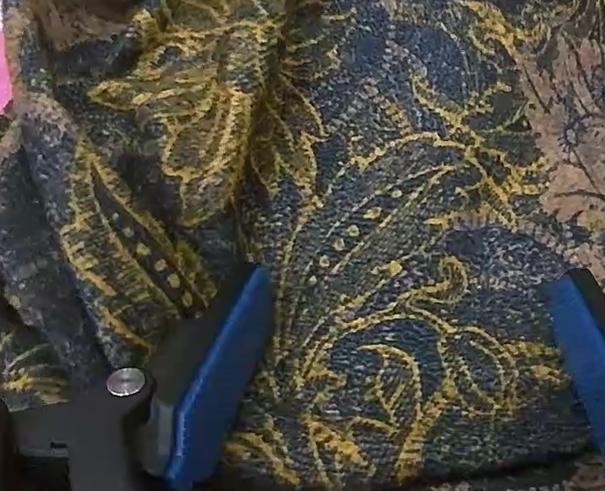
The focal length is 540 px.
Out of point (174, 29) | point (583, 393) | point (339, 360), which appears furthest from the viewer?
point (174, 29)

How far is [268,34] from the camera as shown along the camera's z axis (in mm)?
129

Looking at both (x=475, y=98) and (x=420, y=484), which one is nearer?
(x=420, y=484)

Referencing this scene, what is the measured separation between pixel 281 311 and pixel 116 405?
0.05m

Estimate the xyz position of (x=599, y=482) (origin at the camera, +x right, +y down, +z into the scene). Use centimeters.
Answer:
(6.2, 5.7, 10.0)

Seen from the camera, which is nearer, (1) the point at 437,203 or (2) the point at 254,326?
(2) the point at 254,326

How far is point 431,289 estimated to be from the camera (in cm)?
12.0

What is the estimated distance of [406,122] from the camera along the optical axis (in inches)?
5.41

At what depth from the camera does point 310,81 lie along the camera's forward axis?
141mm

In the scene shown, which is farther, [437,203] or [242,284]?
[437,203]

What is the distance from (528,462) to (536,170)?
3.09 inches

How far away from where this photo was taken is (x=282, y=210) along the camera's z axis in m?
0.13

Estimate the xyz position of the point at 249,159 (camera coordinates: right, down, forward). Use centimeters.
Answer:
(-1.3, -2.0, 12.9)

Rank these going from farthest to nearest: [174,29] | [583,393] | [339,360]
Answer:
[174,29]
[339,360]
[583,393]

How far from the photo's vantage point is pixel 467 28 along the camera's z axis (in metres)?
0.15

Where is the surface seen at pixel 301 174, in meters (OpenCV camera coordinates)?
(0.000, -0.017, 0.131)

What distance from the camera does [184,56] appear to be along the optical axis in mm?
132

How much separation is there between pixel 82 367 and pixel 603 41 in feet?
0.63

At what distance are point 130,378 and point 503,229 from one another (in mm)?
93

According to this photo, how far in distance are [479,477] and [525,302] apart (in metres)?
0.04

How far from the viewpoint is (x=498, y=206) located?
0.13 metres

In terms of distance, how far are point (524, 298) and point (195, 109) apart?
90mm

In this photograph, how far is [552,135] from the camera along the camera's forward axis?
0.14 metres
